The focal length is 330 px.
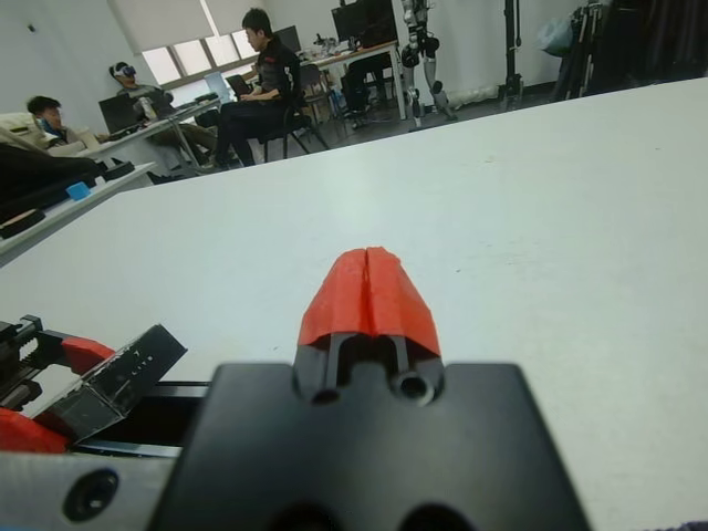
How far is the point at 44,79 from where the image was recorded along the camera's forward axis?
2.626m

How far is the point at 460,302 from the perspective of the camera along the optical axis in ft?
0.741

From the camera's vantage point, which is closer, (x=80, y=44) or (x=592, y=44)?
(x=592, y=44)

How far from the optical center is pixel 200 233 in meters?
0.461

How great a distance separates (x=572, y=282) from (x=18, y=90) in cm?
395.7

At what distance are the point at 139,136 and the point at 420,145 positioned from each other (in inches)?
101.52

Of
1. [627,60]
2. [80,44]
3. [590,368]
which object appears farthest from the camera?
[80,44]

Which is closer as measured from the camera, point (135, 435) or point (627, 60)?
point (135, 435)

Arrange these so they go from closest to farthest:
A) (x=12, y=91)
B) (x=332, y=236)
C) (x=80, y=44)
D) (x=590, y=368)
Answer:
(x=590, y=368) < (x=332, y=236) < (x=12, y=91) < (x=80, y=44)

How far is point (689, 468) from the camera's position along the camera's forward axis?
12.3 centimetres

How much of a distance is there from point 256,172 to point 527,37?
2891 millimetres

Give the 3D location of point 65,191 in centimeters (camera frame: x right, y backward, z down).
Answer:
(-95.3, -103.5, -30.1)

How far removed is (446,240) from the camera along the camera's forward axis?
0.289 metres

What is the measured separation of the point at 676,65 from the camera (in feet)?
5.556

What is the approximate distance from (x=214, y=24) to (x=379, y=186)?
4.806 meters

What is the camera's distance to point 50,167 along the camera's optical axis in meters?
1.029

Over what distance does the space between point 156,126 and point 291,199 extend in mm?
2656

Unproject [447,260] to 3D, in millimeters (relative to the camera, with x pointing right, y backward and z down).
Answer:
(67, -268, -21)

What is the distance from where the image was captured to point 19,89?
2470 millimetres

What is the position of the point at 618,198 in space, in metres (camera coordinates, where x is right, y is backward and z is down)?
(0.210, -0.271, -0.073)

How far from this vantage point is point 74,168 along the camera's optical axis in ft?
3.589

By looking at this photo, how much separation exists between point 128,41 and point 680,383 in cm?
471.5

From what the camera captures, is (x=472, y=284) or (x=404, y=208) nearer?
(x=472, y=284)
